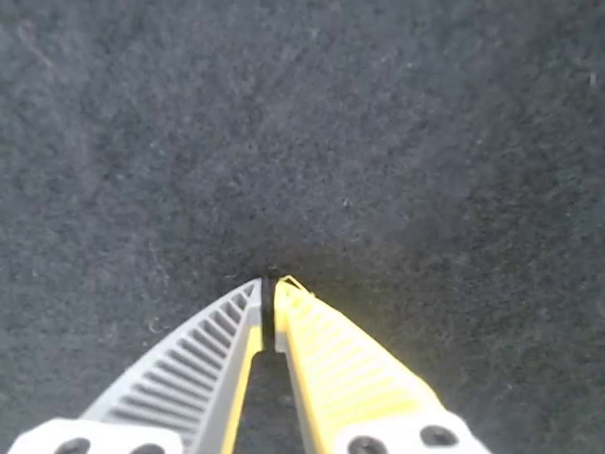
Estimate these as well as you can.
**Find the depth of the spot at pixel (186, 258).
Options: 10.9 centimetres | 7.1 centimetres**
10.9 centimetres

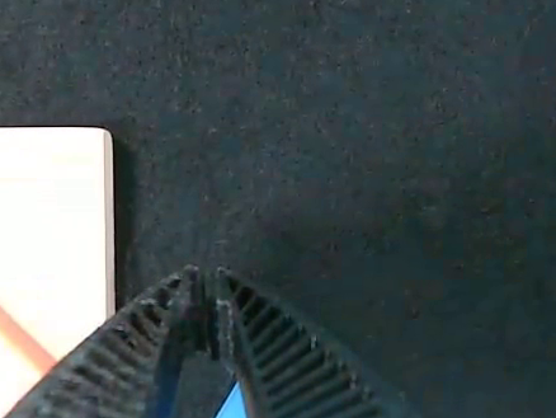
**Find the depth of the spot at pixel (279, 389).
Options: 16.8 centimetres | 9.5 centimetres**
9.5 centimetres

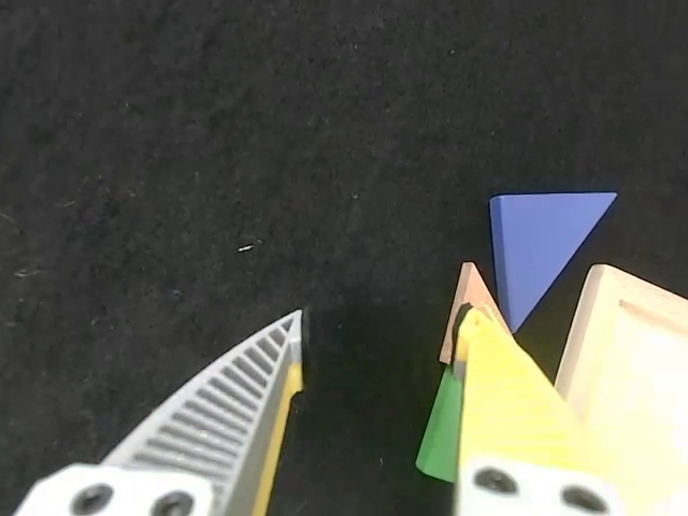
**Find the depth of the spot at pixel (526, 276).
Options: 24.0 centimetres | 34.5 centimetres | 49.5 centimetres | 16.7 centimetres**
16.7 centimetres

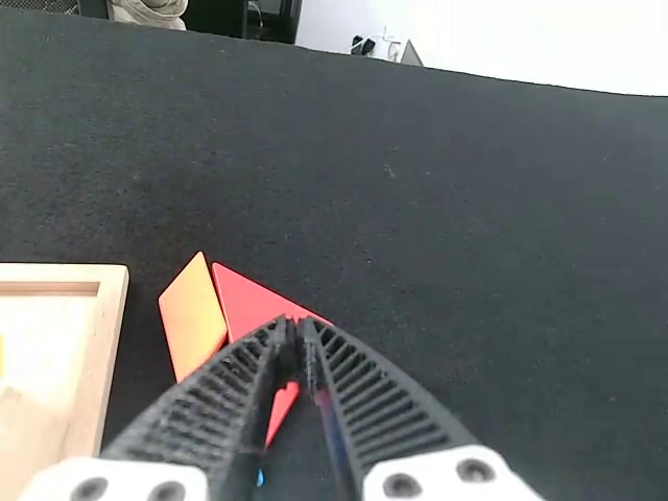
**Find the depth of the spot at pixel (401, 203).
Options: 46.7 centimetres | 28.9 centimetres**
28.9 centimetres

